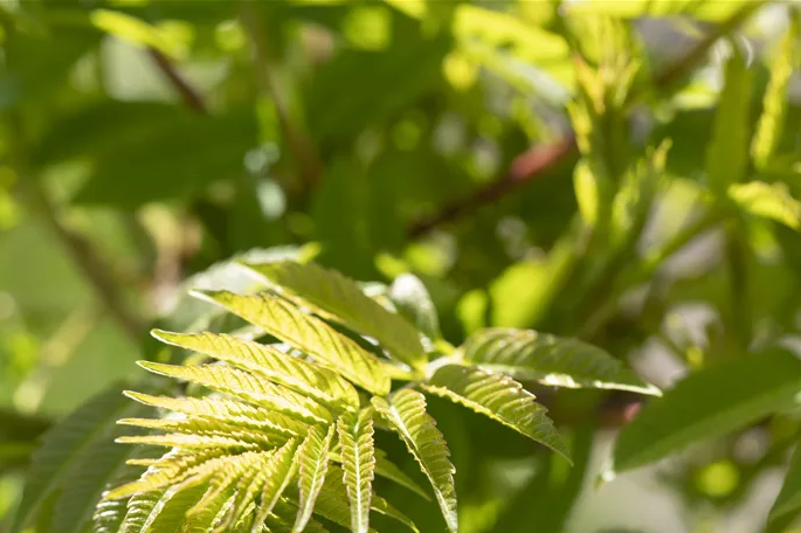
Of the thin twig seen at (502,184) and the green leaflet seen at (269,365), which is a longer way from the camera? The thin twig.
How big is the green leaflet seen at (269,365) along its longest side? About 0.046 metres.
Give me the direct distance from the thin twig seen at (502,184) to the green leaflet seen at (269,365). About 0.192 metres.
